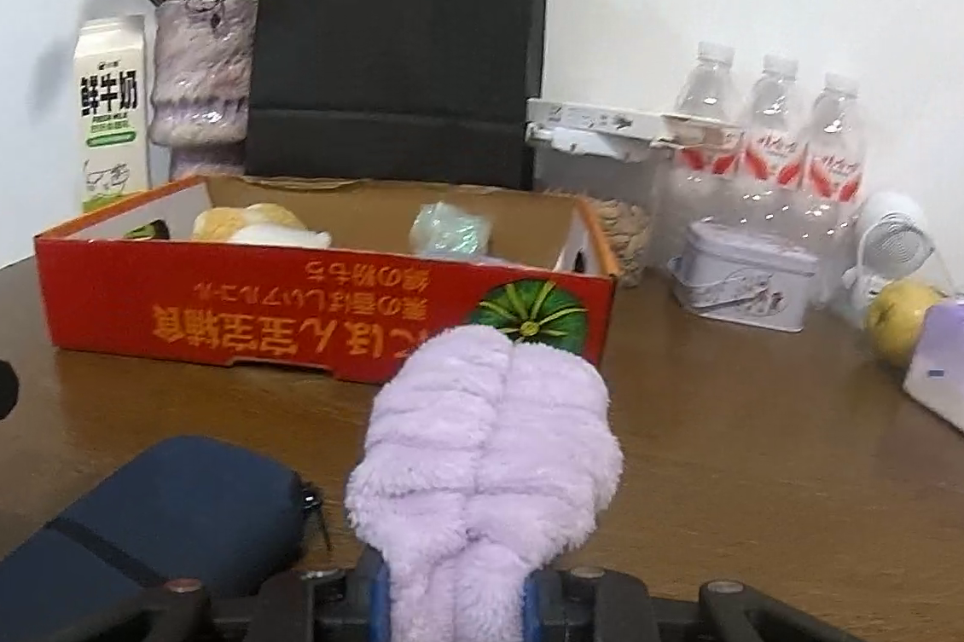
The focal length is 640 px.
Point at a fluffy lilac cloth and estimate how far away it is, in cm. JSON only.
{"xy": [492, 462], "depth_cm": 12.9}
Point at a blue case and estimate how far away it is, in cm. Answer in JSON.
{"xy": [203, 508], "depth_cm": 18.2}
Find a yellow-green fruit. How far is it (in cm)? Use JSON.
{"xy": [895, 315], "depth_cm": 39.6}
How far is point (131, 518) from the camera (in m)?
0.174
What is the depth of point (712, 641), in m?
0.080
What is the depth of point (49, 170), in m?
0.736
